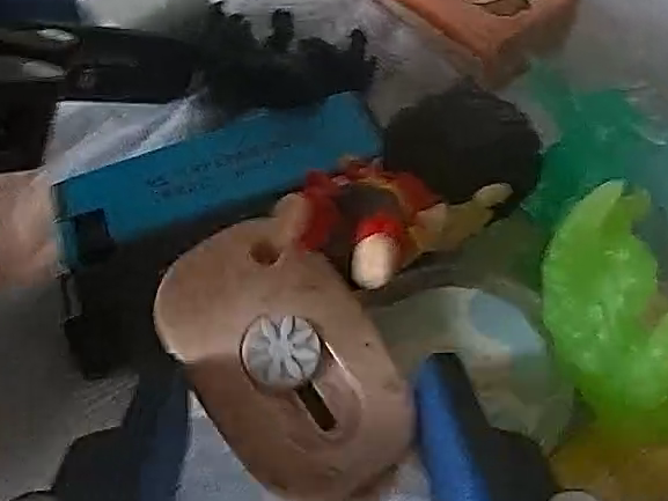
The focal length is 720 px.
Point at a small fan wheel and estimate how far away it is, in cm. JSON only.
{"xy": [283, 380], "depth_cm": 11.2}
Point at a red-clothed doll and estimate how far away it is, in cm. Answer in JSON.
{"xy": [404, 200], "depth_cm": 12.1}
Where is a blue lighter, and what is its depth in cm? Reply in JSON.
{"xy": [219, 166], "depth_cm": 16.2}
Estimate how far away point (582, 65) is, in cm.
19.1
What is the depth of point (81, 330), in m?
0.141
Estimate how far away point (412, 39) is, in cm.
20.0
